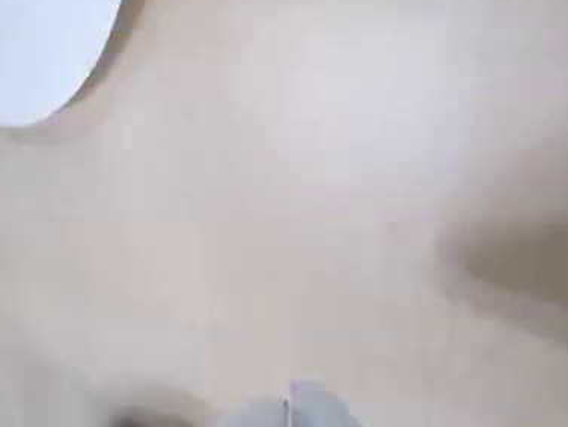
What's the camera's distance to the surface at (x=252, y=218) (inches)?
approx. 4.0 inches

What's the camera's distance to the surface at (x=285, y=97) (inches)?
approx. 3.5 inches

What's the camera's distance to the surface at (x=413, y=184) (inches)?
approx. 3.4 inches

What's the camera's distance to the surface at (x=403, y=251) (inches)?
approx. 3.6 inches

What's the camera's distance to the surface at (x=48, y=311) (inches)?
approx. 5.8 inches

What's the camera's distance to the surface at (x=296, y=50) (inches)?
approx. 3.3 inches

